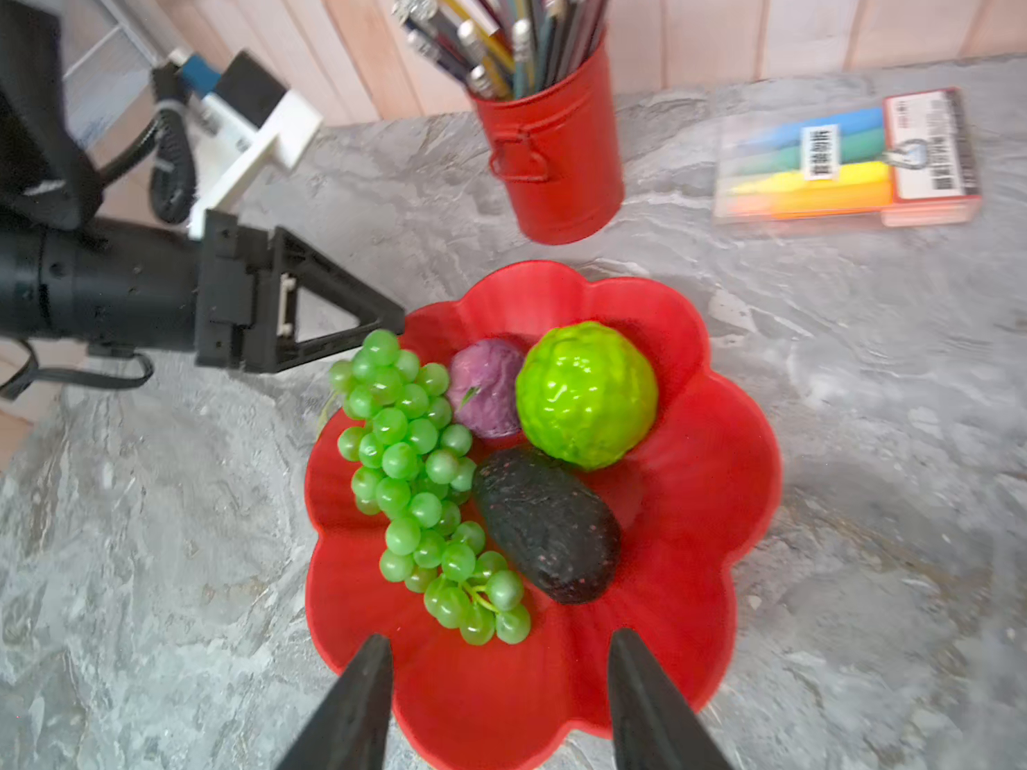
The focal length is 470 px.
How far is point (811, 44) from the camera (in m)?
0.376
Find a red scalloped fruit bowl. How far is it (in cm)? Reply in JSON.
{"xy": [487, 705], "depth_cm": 21.3}
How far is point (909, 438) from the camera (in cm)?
23.2
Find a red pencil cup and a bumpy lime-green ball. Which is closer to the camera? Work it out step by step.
Red pencil cup: at (552, 138), depth ≈ 29.7 cm
Bumpy lime-green ball: at (584, 378), depth ≈ 22.7 cm
Comparison: 22.7 < 29.7
Closer to the camera: bumpy lime-green ball
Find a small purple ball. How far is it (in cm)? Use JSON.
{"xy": [487, 363], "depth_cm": 26.8}
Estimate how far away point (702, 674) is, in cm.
17.8
